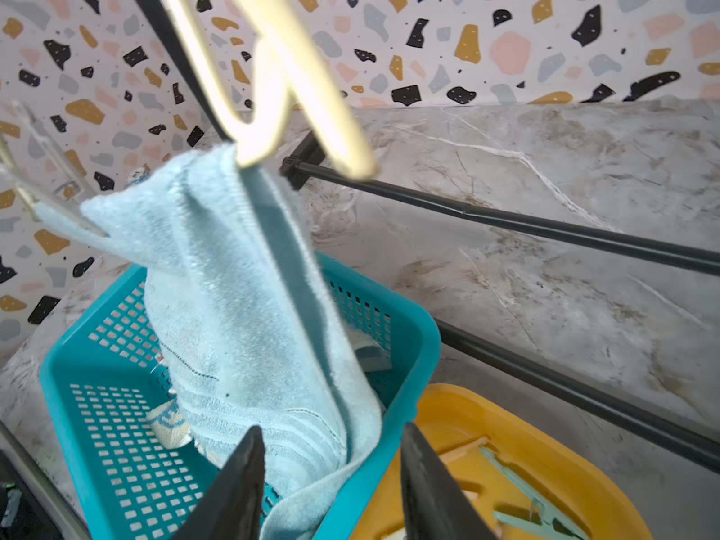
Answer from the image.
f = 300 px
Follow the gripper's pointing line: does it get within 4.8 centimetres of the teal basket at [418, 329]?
no
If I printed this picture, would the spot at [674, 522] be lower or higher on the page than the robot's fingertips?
lower
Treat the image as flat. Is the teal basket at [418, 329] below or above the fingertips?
above
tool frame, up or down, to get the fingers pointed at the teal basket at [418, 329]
down
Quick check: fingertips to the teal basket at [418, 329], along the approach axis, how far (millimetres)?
122
